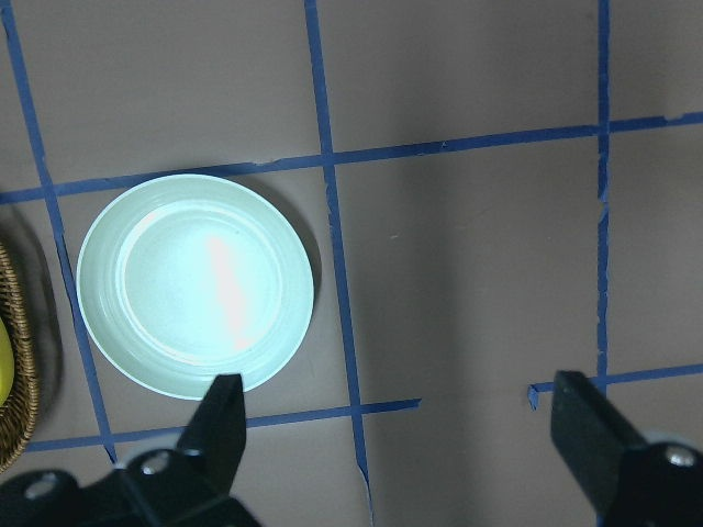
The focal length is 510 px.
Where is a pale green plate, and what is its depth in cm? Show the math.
Location: (196, 288)
Opposite edges: (80, 305), (308, 264)
Span in the image = √((308 − 80)² + (305 − 264)²) = 232 px
Actual span ≈ 19.7 cm
Distance = focal length × actual span ÷ span in the image = 510 × 19.7 ÷ 232 = 43.3 cm
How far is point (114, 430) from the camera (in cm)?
48.7
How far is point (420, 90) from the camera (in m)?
0.429
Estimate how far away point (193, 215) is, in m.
0.436
